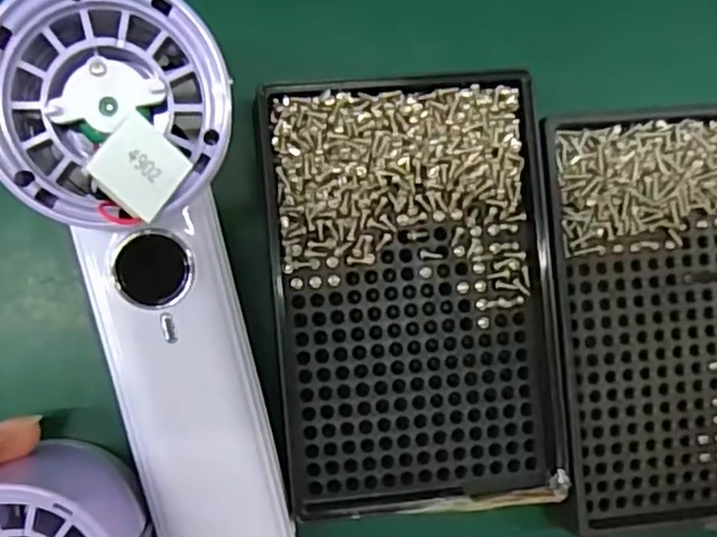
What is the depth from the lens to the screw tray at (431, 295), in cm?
23.3
